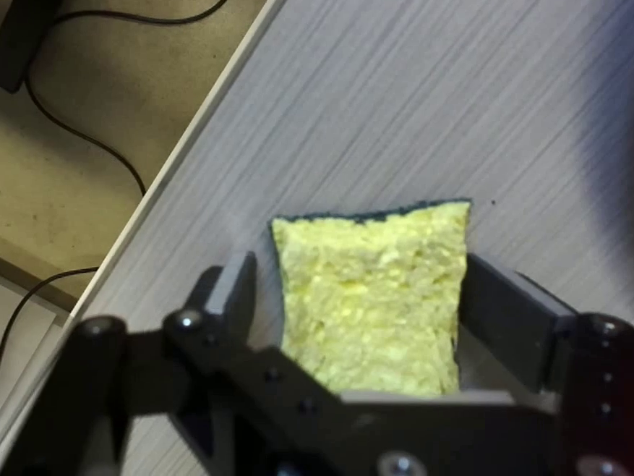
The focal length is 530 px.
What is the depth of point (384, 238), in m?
0.14
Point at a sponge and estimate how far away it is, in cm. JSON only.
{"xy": [369, 295], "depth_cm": 14.9}
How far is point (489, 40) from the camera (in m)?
0.13
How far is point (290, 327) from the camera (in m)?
0.15
